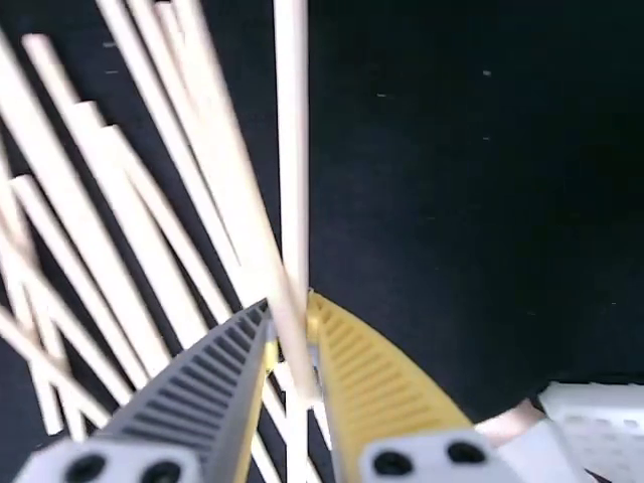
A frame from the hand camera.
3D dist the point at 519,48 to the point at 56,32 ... 155 mm.
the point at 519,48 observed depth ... 147 mm.
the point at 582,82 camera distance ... 149 mm.
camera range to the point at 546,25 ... 144 mm.
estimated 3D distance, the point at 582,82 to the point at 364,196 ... 80 mm.
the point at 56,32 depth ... 157 mm.
